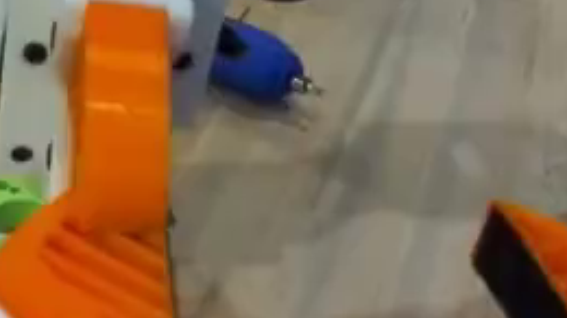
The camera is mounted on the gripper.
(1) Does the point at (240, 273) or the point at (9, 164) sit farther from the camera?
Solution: The point at (240, 273).
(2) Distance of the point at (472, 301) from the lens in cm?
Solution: 43.5 centimeters.
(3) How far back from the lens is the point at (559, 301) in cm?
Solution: 18.3 centimeters.
